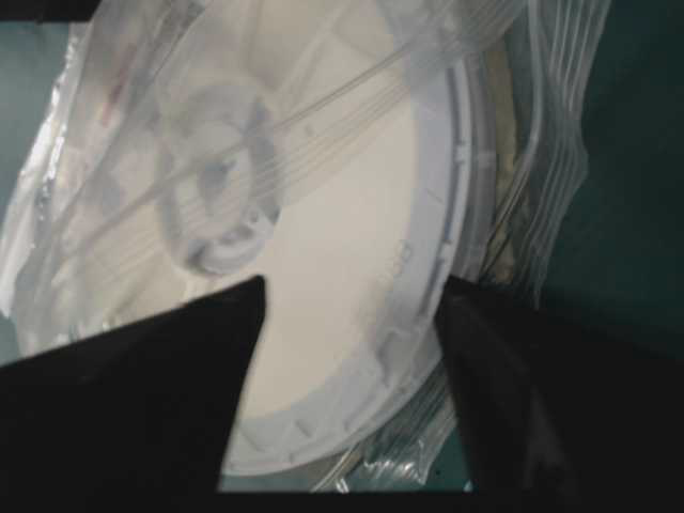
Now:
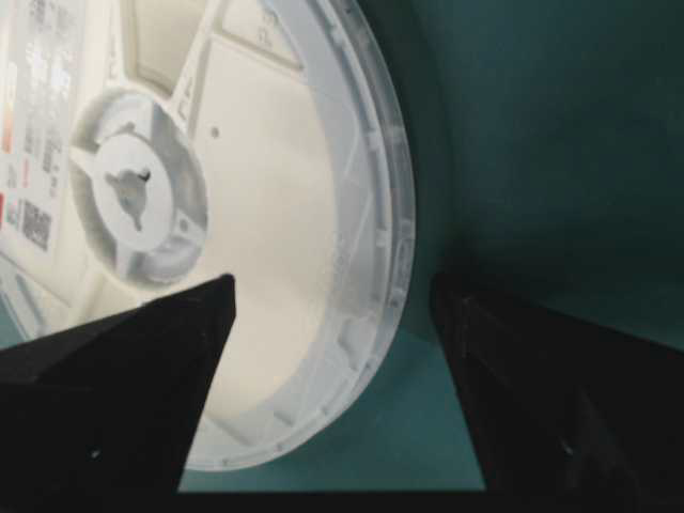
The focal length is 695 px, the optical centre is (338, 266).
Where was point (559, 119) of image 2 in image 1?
out of view
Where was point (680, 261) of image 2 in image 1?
out of view
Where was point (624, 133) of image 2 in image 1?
out of view
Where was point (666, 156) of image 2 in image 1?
out of view
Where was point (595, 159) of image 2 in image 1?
out of view
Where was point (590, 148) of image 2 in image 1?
out of view
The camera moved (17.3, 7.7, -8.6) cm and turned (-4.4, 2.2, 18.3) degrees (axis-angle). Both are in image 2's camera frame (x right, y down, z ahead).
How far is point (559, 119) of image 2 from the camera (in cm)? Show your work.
Match in image 1: out of view, so can't triangulate
Depth ~ 13.9 cm
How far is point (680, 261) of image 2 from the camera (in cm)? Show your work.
Match in image 1: out of view, so can't triangulate
Depth ~ 13.4 cm
